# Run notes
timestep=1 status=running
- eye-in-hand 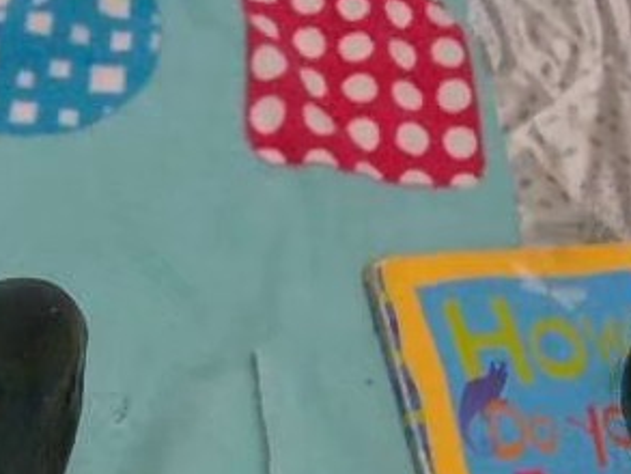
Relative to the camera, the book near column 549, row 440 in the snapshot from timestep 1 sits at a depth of 407 millimeters.
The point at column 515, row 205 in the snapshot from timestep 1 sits 481 millimeters from the camera.
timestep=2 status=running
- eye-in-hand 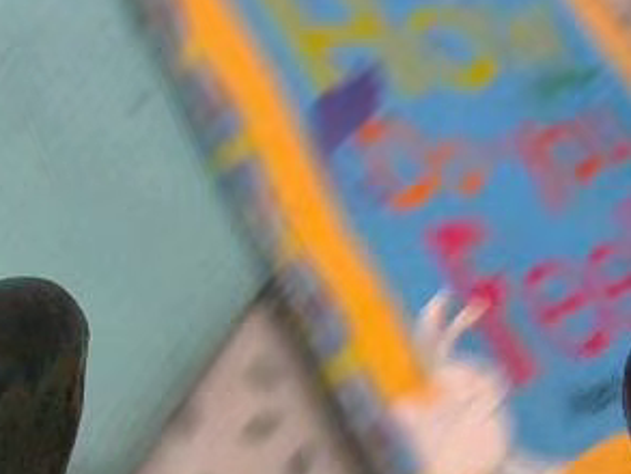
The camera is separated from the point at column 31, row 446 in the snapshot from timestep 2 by 82 millimeters.
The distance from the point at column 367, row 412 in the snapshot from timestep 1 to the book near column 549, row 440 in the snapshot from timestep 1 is 90 millimeters.
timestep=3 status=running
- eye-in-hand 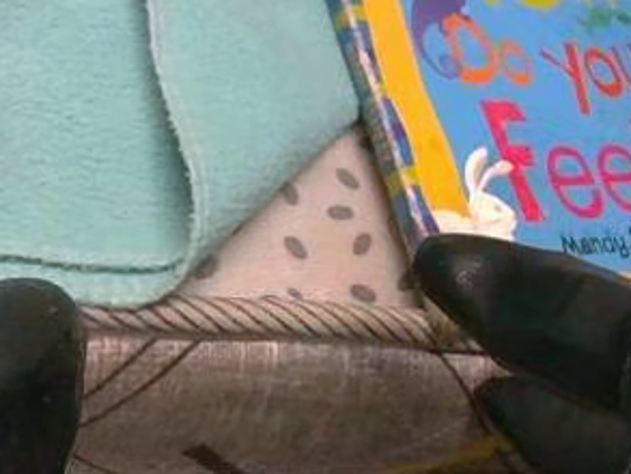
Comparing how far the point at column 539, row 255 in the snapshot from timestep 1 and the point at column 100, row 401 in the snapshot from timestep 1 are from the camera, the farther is the point at column 539, row 255 in the snapshot from timestep 1.
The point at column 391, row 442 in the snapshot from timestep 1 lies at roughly 387 millimeters from the camera.
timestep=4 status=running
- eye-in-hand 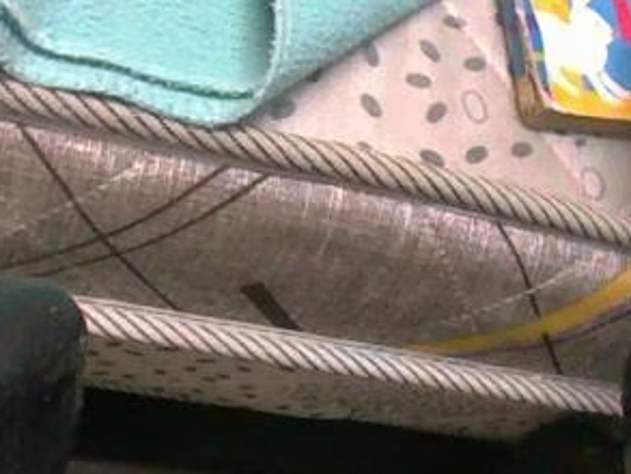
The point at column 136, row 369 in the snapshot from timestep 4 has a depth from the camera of 314 millimeters.
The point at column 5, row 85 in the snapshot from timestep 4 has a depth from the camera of 215 millimeters.
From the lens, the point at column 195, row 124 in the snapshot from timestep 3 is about 244 millimeters away.
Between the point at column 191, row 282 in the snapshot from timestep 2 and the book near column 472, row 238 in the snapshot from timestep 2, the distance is 77 millimeters.
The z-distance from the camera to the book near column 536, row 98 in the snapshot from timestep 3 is 312 millimeters.
